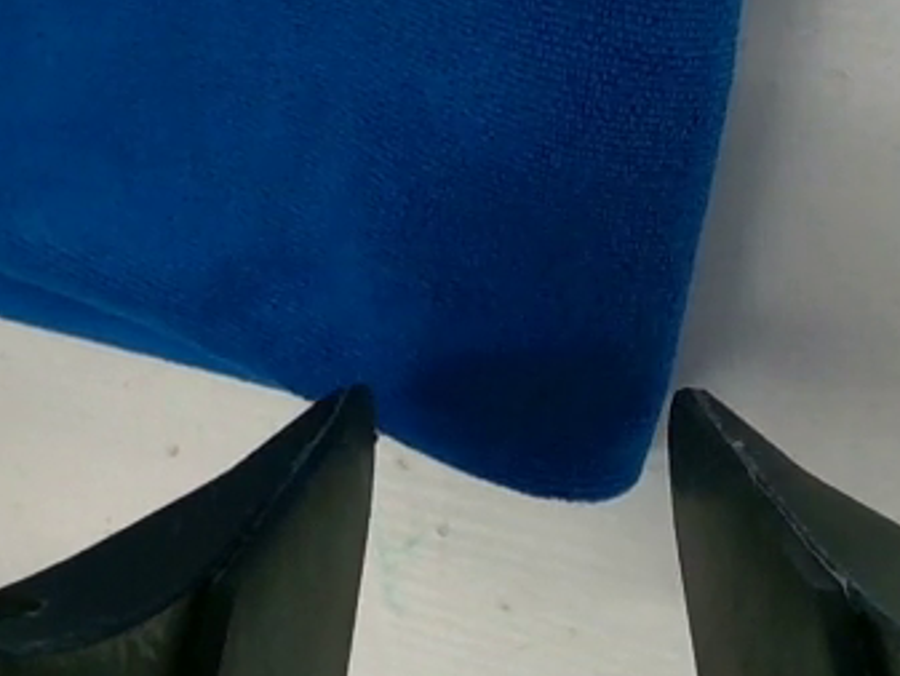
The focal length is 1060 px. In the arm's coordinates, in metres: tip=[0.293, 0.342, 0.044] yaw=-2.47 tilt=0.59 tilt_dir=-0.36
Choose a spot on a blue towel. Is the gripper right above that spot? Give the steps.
Blue towel: at (244, 4)
Going straight down, the gripper lands at: (556, 364)
Gap right in the picture: about -0.050 m
Gap up in the picture: about 0.053 m
Picture right, in the arm's axes = (cos(yaw), sin(yaw)) = (cos(-2.47), sin(-2.47)) = (-0.783, -0.622)
Picture up, in the arm's axes = (-sin(yaw), cos(yaw)) = (0.622, -0.783)
Move = gap right * picture right + gap up * picture up = -0.050 * (-0.783, -0.622) + 0.053 * (0.622, -0.783) = (0.072, -0.010) m
Target = tip + move = (0.293, 0.342) + (0.072, -0.010) = (0.365, 0.332) m
Distance to move = sqrt(0.072^2 + (-0.010)^2) = 0.073 m
Lined up (within 0.02 m)? 0.073 >= 0.02, so no
